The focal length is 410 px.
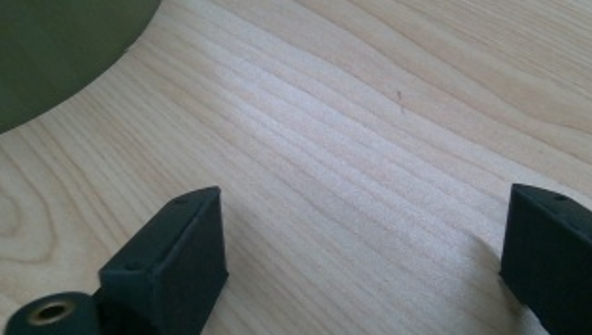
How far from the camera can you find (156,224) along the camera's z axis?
0.245 feet

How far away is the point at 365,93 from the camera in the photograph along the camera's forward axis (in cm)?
13.2

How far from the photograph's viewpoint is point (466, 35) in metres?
0.143

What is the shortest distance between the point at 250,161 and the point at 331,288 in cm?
4.4

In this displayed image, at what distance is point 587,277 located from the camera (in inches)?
2.38

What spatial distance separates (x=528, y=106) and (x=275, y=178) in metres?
0.083

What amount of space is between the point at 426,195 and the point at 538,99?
53 millimetres

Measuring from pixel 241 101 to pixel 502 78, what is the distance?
86mm

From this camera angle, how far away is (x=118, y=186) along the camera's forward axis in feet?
0.397

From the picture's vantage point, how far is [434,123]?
0.407 ft

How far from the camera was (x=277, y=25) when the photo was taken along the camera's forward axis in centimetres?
15.2

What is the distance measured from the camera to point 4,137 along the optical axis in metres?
0.133

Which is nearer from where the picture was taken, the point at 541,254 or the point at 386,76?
the point at 541,254

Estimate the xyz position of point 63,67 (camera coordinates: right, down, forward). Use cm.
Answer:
(-7.0, -3.0, 13.2)

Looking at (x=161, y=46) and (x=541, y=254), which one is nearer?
(x=541, y=254)

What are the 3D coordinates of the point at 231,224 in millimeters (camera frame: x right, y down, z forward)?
(-17, 15, 112)

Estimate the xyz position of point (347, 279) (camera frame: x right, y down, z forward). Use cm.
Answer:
(1.3, 2.8, 10.1)

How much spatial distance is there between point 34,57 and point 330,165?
0.090m

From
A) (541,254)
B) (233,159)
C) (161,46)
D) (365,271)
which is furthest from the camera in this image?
(161,46)

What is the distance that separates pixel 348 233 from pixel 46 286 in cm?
7.7

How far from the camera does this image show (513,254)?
0.082m

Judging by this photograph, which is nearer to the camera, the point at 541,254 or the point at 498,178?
the point at 541,254

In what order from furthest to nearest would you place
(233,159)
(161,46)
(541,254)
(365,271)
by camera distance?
(161,46)
(233,159)
(365,271)
(541,254)
